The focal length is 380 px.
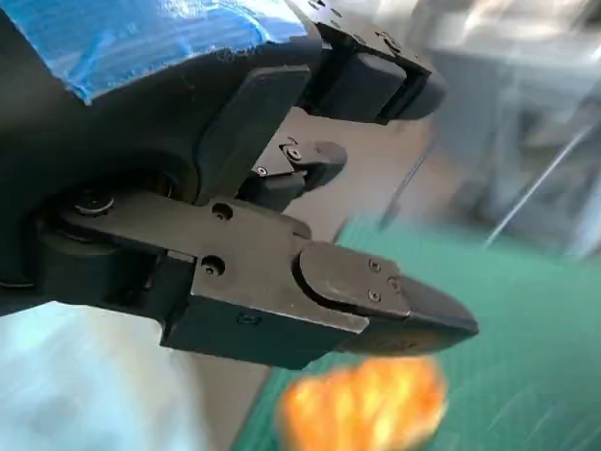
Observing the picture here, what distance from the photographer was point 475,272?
41.6cm

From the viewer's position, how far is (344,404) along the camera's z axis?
0.815 feet

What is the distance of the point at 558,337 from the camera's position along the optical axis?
0.340 meters

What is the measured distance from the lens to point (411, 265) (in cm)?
42.6

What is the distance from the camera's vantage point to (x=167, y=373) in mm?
311

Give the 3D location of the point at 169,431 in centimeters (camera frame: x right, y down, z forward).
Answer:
(-9.5, 15.0, 27.2)

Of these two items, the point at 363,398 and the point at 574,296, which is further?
the point at 574,296

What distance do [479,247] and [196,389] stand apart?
13.90 inches

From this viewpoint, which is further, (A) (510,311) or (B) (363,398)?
(A) (510,311)

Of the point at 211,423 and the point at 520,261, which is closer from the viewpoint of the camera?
the point at 211,423

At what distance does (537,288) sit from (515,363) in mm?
113

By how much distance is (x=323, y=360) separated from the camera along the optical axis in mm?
322

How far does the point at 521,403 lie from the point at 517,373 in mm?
28

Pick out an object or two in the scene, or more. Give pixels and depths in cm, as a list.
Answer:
- blurred bread [365, 409]: 24.5 cm

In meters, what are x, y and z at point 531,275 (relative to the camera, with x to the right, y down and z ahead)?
(0.253, 0.055, 0.410)

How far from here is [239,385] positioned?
0.303 m

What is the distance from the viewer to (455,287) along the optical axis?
39.7 cm
